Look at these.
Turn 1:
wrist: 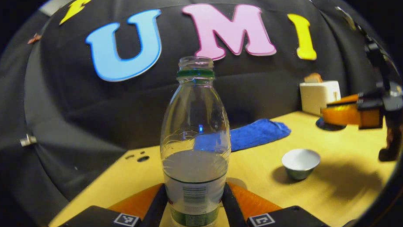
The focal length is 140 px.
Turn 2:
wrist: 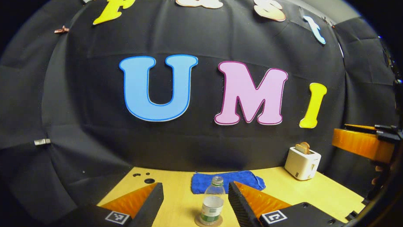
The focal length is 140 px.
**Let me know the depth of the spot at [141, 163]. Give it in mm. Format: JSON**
{"answer_mm": 649}

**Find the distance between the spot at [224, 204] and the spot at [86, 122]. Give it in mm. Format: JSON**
{"answer_mm": 805}

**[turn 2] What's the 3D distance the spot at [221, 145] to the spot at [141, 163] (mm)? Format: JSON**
{"answer_mm": 430}

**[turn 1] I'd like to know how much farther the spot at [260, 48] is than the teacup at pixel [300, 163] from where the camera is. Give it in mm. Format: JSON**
{"answer_mm": 245}

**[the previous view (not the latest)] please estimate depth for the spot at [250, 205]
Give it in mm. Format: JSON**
{"answer_mm": 85}

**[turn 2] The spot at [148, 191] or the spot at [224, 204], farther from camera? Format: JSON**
{"answer": "spot at [224, 204]"}

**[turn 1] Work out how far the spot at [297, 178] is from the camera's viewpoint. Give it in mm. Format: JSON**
{"answer_mm": 202}

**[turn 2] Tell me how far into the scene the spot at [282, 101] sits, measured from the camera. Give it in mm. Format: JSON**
{"answer_mm": 605}

